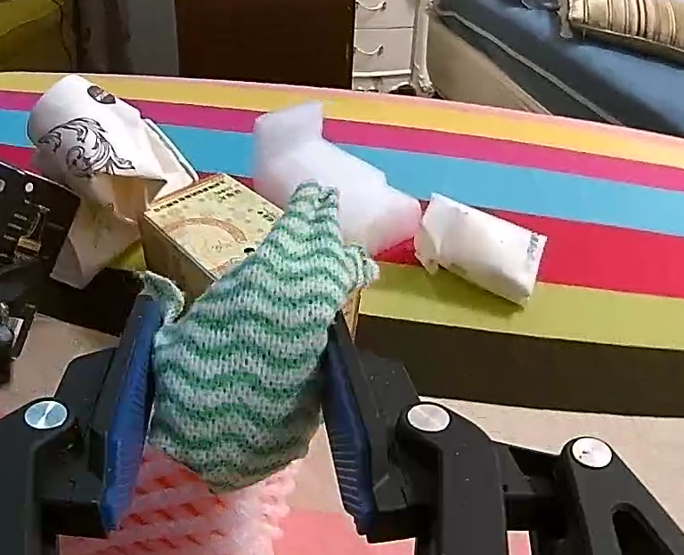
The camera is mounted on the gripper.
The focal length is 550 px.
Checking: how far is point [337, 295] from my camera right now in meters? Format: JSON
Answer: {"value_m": 0.11}
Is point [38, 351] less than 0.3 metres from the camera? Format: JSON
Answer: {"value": true}
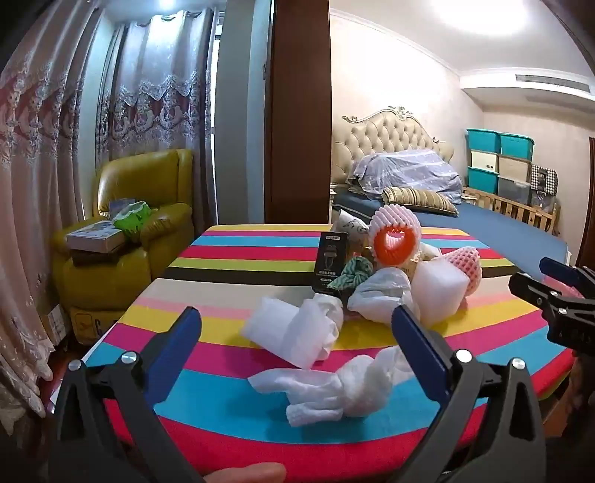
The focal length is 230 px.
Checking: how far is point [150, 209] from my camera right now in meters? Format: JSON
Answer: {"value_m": 1.23}
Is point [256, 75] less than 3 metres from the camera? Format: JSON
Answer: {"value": true}
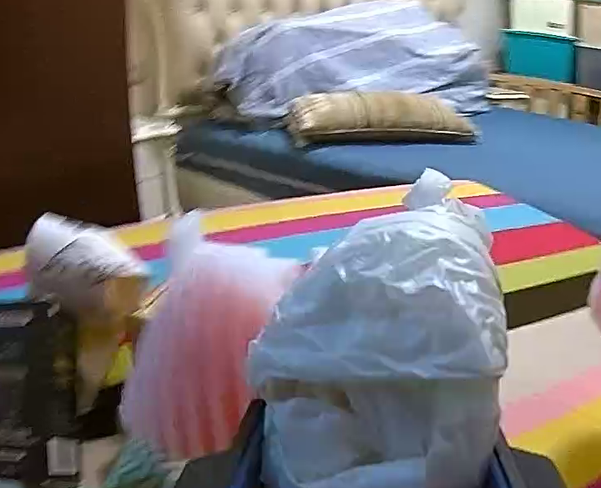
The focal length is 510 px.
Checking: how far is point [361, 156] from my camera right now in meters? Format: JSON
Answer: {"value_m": 1.38}
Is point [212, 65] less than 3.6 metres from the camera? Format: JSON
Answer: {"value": true}
